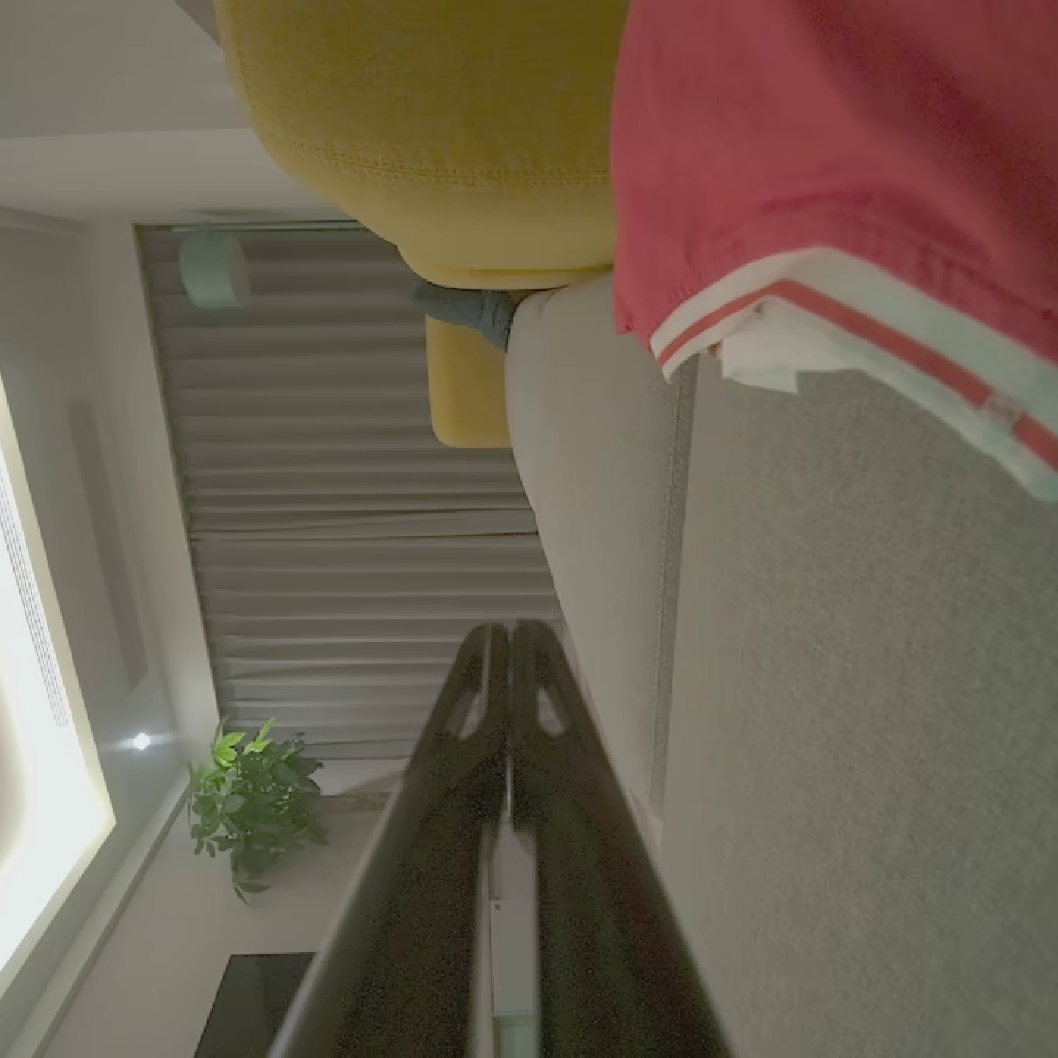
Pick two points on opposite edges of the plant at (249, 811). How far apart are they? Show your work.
Physical span ≈ 58.1 cm
Opposite edges: (194, 815), (316, 807)
Apparent span = √((316 - 194)² + (815 - 807)²) = 122 px
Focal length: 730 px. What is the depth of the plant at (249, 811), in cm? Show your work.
Depth = focal length × physical span / apparent span = 730 × 58.1 / 122 = 347.6 cm
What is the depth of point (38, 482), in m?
3.062
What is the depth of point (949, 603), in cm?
17.7
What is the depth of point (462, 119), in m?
0.461
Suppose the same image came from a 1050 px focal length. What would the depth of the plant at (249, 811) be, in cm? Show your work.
Depth = focal length × physical span / apparent span = 1050 × 58.1 / 122 = 500.0 cm
